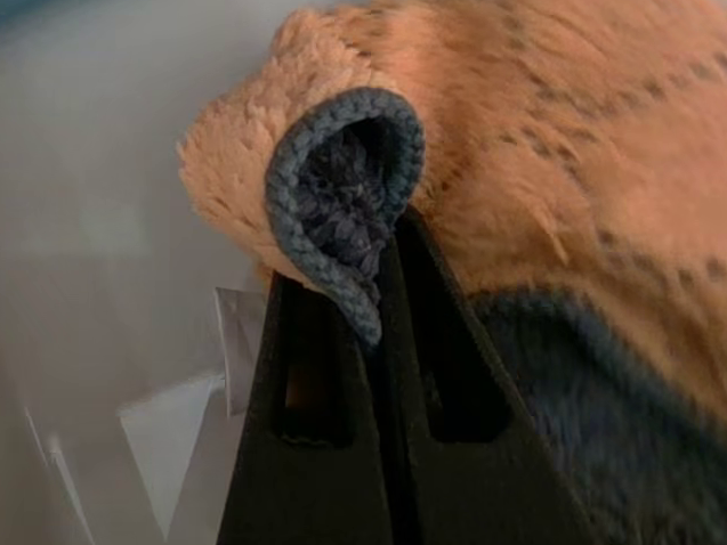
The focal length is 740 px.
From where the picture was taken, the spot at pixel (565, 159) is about 0.160 m away.
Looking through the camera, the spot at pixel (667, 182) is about 0.161 m away.
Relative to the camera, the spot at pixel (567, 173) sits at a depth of 0.158 m.
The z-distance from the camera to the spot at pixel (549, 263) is 0.152 m.
